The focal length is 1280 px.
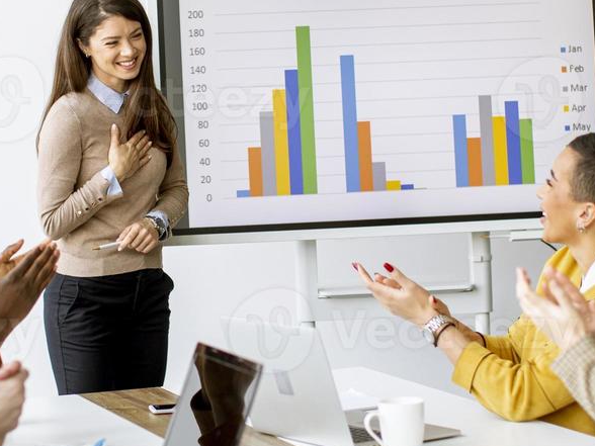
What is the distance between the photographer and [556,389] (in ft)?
7.64

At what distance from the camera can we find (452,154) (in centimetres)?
367

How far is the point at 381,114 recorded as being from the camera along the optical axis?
3.64 meters

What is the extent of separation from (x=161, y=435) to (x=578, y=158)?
99cm

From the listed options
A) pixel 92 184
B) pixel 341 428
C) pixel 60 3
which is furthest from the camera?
pixel 60 3

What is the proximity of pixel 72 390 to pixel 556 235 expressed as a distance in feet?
4.55

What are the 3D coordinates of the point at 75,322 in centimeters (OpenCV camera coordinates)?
(-57, 26, 334)

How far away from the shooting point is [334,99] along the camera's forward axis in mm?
3619

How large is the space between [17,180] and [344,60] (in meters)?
1.10

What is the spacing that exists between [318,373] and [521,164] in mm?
1757

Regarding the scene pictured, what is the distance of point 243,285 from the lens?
161 inches

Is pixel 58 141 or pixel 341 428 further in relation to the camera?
pixel 58 141

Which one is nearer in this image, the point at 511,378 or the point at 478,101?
the point at 511,378

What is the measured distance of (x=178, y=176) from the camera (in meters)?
3.51

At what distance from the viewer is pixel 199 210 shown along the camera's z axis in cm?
360

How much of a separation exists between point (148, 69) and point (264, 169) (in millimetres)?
447

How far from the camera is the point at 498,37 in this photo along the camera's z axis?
3664 millimetres

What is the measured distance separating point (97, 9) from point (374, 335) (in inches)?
58.4

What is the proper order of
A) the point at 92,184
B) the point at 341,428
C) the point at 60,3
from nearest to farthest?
the point at 341,428 → the point at 92,184 → the point at 60,3

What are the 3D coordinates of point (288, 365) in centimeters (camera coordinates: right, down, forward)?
(-1, 24, 215)

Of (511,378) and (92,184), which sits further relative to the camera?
(92,184)

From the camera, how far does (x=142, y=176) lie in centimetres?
339

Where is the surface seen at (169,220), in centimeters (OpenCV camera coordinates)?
(-34, -1, 341)
